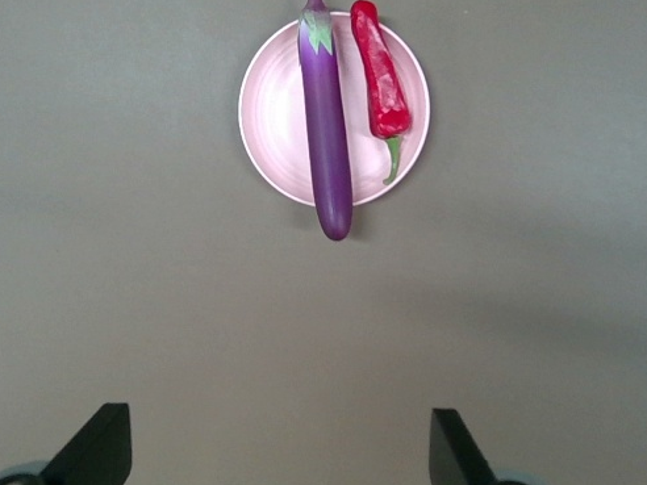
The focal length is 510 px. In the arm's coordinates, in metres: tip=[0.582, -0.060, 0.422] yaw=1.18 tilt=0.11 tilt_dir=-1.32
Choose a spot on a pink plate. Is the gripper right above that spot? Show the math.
Pink plate: at (278, 108)
Going straight down, the gripper lands at: (337, 241)
Gap right in the image ≈ -0.062 m
Gap up in the image ≈ 0.148 m
Image right, in the arm's axes = (cos(yaw), sin(yaw)) = (cos(1.18), sin(1.18)) = (0.381, 0.925)
Image up, in the arm's axes = (-sin(yaw), cos(yaw)) = (-0.925, 0.381)
Move = gap right × image right + gap up × image up = -0.062 × (0.381, 0.925) + 0.148 × (-0.925, 0.381) = (-0.161, -0.001) m
New position = tip + move = (0.582, -0.060) + (-0.161, -0.001) = (0.421, -0.061) m
Length of the move = √((-0.161)² + (-0.001)²) = 0.161 m
Lined up (within 0.02 m)? 0.161 ≥ 0.02, so no
